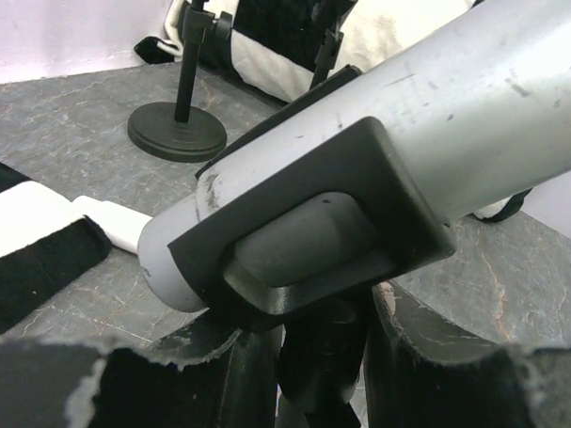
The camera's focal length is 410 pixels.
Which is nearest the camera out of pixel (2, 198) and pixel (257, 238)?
Pixel (2, 198) and pixel (257, 238) differ in depth, and the closer of them is pixel (257, 238).
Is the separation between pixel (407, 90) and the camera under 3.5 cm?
No
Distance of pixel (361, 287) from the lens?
The camera is separated from pixel (361, 287) by 7.8 cm.
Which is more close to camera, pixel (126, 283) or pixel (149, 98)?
Comparing pixel (126, 283) and pixel (149, 98), the smaller distance from the camera belongs to pixel (126, 283).
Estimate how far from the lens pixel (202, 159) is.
The range from the camera to pixel (202, 159) is 47.4 cm.
